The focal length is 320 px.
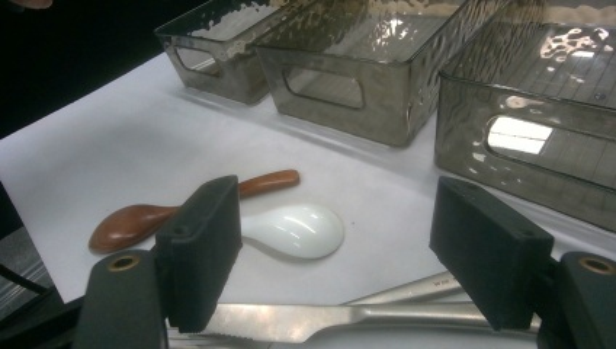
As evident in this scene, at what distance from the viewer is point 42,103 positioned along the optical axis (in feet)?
2.653

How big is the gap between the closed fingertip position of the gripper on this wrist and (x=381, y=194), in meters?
0.129

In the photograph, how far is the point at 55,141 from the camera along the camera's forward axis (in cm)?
40.5

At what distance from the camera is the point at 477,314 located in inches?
6.26

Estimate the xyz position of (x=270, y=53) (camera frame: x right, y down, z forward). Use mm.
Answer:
(-31, -107, 275)

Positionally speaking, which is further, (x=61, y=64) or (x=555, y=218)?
(x=61, y=64)

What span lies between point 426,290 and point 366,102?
0.458 feet

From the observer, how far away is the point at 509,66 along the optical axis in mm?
295

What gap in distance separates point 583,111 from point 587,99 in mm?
152

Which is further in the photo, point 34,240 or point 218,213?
point 34,240

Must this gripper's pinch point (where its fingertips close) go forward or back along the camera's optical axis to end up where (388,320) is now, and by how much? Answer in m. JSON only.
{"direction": "forward", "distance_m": 0.051}

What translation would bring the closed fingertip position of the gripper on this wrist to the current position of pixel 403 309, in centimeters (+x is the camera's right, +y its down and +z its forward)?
(4.2, 6.2, 5.3)

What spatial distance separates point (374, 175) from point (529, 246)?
0.183 m

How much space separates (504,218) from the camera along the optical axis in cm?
7.3

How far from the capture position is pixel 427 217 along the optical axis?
0.692 feet

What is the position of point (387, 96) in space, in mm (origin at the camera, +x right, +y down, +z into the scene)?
(58, -57, 227)

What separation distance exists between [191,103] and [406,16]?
31.3 cm

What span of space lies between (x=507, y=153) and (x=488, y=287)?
193 mm

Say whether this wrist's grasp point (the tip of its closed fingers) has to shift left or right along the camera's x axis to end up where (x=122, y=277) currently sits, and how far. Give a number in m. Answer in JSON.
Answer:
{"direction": "left", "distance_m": 0.045}

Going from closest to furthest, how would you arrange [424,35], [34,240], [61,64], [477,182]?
[477,182] → [34,240] → [424,35] → [61,64]

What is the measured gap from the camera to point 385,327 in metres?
0.168

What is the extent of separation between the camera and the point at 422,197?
22.3 centimetres

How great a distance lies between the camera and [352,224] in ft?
0.723

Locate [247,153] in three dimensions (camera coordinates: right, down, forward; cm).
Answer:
(-5.7, -2.1, 30.2)

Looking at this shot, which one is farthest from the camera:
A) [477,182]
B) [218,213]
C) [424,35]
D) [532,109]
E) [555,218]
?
[424,35]

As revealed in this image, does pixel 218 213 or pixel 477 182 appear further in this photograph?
pixel 477 182

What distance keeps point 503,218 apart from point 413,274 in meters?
0.125
